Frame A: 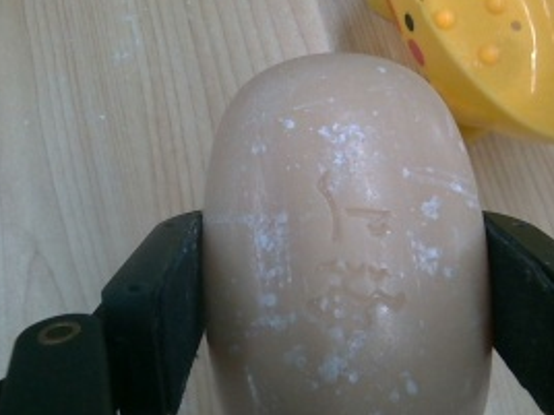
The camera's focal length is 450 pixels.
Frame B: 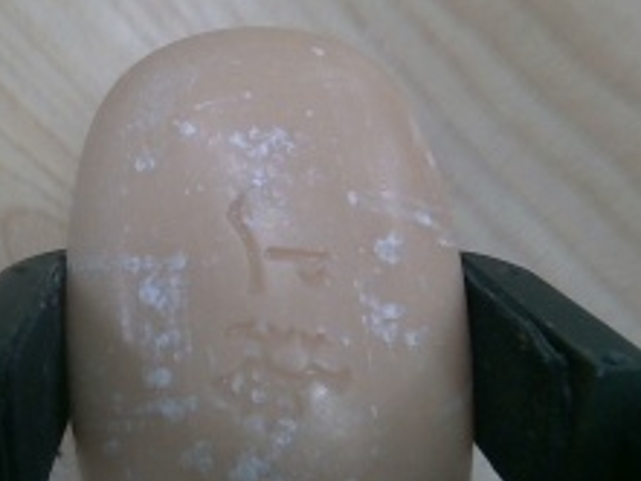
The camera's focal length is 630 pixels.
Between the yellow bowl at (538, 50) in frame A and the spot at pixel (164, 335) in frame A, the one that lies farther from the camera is the yellow bowl at (538, 50) in frame A.
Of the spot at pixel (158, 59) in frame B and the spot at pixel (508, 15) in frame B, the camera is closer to the spot at pixel (158, 59) in frame B.
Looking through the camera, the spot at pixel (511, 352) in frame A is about 76 mm away.
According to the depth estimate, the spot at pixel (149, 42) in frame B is 133 mm from the camera.
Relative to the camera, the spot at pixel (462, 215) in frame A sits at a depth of 74 mm.
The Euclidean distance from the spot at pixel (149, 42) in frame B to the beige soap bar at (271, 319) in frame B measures 88 mm.
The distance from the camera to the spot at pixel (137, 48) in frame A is 190 mm.
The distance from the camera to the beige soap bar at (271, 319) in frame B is 69 mm.
